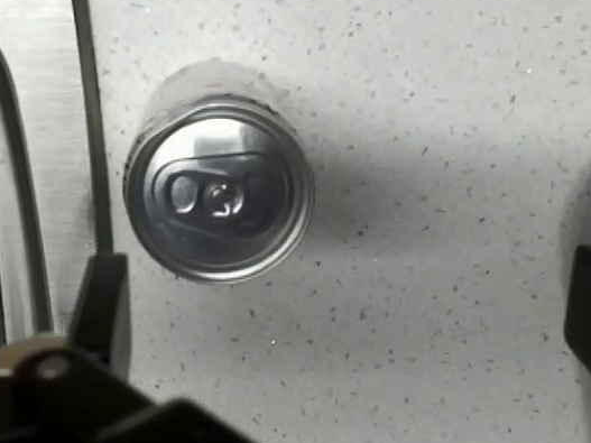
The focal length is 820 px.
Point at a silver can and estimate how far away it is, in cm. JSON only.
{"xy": [215, 174], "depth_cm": 23.3}
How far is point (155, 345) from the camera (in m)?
0.360
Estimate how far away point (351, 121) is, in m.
0.334
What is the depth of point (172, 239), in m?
0.239
